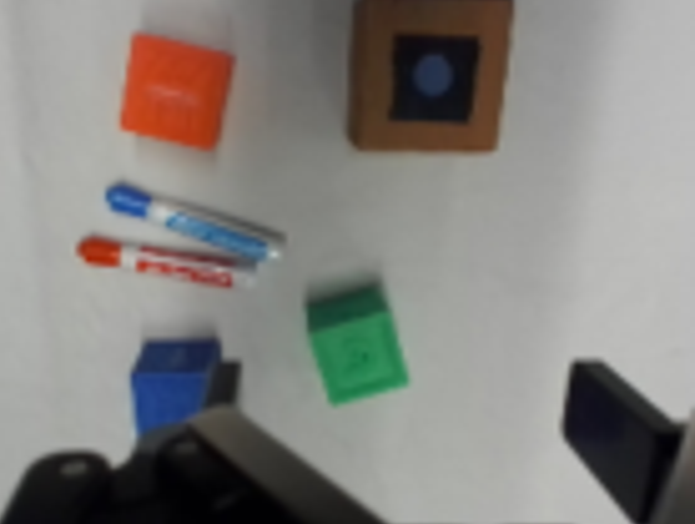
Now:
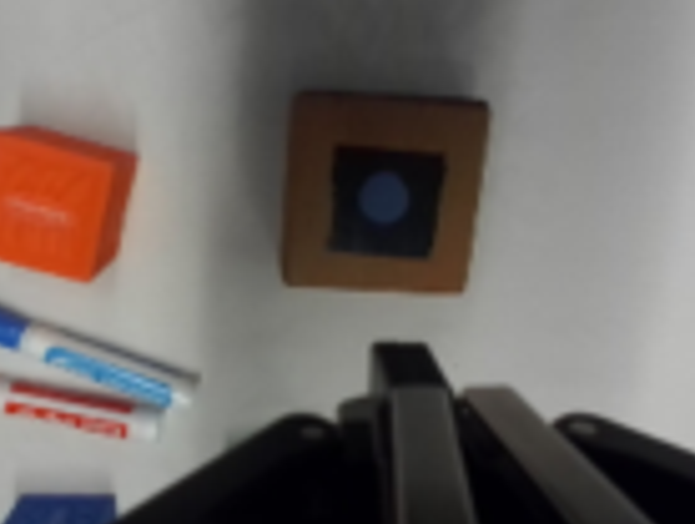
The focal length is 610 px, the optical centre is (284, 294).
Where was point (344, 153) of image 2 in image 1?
[401, 40]
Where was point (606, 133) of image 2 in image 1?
[607, 19]
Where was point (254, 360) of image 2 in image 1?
[328, 221]
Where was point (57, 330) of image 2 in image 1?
[176, 201]
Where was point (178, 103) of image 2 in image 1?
[266, 11]
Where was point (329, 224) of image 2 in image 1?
[391, 97]
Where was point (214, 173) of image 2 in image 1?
[294, 68]
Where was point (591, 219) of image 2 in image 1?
[596, 91]
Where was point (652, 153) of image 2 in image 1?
[644, 34]
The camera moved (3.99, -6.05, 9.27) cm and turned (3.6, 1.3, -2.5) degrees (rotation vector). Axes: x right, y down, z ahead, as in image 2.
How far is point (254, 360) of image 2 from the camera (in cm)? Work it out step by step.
In image 1: (328, 221)
Lens distortion: small
Corrected for the turn = (328, 221) rotated by (-3.6, -1.3, 2.5) degrees = (316, 261)
Disparity in y = 261 - 360 = -99 px
Pixels from centre = 261 - 294 = -33 px
Depth = (focal length * move down - pixels from centre * move ahead) / disparity = (610 * (-6.05) - (-33) * 9.27) / (-99) = (-3690.5 - (-305.91)) / (-99) = -3384.59 / (-99) = 34.2 cm
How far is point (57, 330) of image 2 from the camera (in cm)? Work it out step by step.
In image 1: (176, 201)
Lens distortion: small
Corrected for the turn = (176, 201) rotated by (-3.6, -1.3, 2.5) degrees = (166, 235)
Disparity in x = 166 - 57 = 109 px
Pixels from centre = 166 - 284 = -118 px
Depth = (focal length * move right - pixels from centre * move ahead) / disparity = (610 * 3.99 - (-118) * 9.27) / 109 = (2433.9 - (-1093.86)) / 109 = 3527.76 / 109 = 32.4 cm
